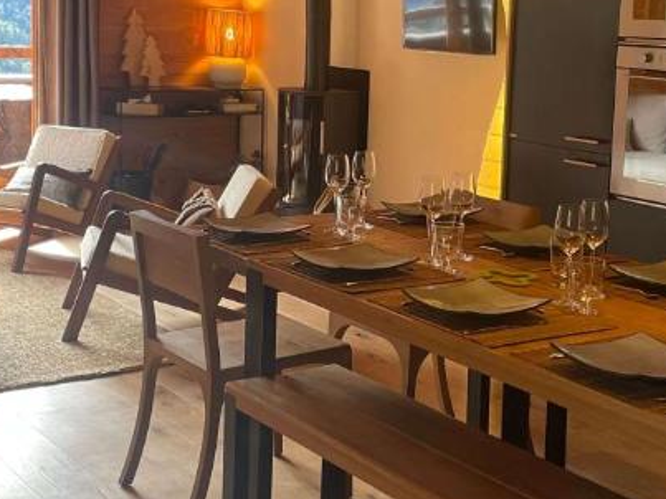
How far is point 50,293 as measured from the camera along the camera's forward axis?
240 inches

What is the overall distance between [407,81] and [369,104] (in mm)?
373

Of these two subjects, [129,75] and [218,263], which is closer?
[218,263]

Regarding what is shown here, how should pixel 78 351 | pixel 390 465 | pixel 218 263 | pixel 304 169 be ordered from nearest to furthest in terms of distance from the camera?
1. pixel 390 465
2. pixel 218 263
3. pixel 78 351
4. pixel 304 169

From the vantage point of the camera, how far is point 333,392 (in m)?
3.22

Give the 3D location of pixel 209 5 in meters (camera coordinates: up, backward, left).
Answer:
(1.56, -8.29, 0.80)

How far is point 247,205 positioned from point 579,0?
1.56m

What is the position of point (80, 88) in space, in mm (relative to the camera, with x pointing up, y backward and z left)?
(960, -7719, 1503)

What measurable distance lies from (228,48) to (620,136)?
12.3 feet

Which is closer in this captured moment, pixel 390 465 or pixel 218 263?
pixel 390 465

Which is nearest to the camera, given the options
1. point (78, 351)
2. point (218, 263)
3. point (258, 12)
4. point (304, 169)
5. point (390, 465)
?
point (390, 465)

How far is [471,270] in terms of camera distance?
10.3 feet

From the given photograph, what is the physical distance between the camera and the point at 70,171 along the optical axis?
6686 millimetres

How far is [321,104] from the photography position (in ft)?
22.6

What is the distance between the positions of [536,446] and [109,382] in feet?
5.18

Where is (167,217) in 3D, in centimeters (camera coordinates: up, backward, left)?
(14, -568, 72)

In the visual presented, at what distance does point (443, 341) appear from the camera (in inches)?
100

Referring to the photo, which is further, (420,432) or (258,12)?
(258,12)

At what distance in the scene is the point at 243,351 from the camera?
11.9ft

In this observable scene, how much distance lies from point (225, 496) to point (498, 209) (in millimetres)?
1205

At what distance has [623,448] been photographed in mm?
4228

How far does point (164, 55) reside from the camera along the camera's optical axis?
26.8 feet

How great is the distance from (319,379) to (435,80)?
11.9 feet
